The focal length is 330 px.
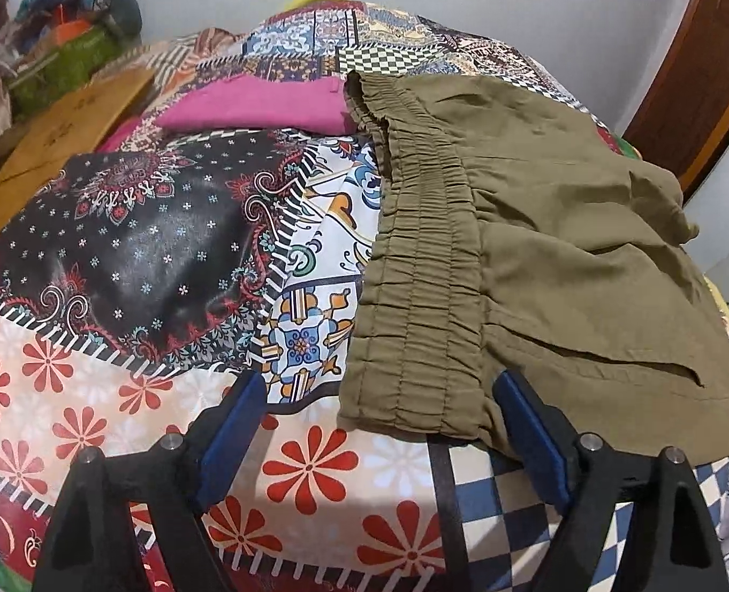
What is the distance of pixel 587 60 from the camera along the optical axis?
1.206 m

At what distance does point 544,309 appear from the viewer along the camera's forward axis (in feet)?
0.403

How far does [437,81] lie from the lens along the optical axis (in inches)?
11.19

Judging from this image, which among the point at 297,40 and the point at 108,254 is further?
the point at 297,40

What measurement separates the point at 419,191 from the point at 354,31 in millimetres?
550

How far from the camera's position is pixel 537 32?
3.677 feet

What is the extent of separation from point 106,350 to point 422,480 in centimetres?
17.4

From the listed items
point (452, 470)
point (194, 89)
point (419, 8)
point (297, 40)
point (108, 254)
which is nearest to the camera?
point (452, 470)

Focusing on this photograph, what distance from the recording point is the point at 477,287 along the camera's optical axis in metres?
0.126

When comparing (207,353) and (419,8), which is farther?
(419,8)

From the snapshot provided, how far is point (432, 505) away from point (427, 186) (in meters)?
0.164

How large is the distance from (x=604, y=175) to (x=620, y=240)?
0.304 feet

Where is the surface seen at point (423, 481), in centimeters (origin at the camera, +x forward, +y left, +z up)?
(9.7, -1.9, -6.3)

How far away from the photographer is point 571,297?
4.95 inches

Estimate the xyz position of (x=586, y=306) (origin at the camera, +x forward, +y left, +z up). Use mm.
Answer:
(122, -98, -5)

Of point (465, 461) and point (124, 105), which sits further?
point (124, 105)

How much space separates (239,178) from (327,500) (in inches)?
8.19

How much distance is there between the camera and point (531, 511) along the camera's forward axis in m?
0.082

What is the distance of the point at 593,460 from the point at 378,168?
0.768 feet

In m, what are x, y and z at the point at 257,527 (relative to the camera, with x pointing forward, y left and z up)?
(0.092, 0.039, -0.083)

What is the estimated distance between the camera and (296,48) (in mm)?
458

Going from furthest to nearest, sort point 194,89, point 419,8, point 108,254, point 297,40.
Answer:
point 419,8, point 297,40, point 194,89, point 108,254

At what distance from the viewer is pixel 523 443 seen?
0.076m
